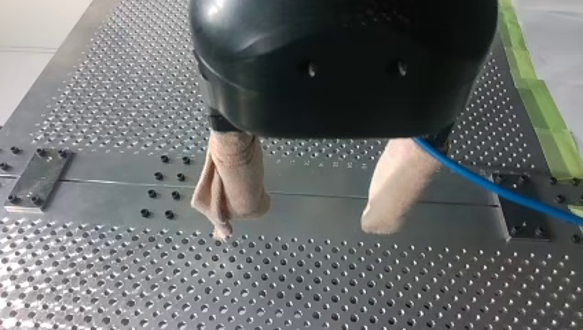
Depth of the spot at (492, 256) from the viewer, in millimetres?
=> Somewhere near 490 millimetres.
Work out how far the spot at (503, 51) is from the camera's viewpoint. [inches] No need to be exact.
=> Roughly 29 inches from the viewpoint.
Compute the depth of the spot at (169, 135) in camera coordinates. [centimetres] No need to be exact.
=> Looks like 61 centimetres.
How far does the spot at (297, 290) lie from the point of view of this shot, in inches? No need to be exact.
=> That's 18 inches.
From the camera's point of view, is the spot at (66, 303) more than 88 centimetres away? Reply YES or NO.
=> NO
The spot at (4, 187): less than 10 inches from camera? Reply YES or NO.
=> NO
